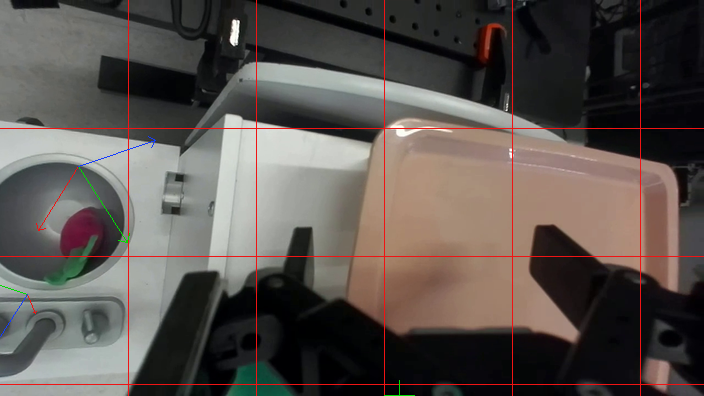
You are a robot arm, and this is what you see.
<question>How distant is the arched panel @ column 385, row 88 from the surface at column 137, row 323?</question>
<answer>49.6 cm</answer>
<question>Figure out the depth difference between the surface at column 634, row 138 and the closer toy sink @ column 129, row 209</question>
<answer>95.4 cm</answer>
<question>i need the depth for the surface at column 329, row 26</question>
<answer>36.3 cm</answer>
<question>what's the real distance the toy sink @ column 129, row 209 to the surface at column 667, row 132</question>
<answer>161.8 cm</answer>
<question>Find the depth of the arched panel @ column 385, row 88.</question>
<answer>19.1 cm</answer>
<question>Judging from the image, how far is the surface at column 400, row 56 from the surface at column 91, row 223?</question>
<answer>43.3 cm</answer>
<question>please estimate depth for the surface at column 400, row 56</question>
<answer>39.7 cm</answer>
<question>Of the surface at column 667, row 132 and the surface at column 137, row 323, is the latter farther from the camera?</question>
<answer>No</answer>
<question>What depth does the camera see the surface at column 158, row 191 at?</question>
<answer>53.3 cm</answer>
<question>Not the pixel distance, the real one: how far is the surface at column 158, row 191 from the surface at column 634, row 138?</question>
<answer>160.8 cm</answer>
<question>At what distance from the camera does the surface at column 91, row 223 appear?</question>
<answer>51.5 cm</answer>
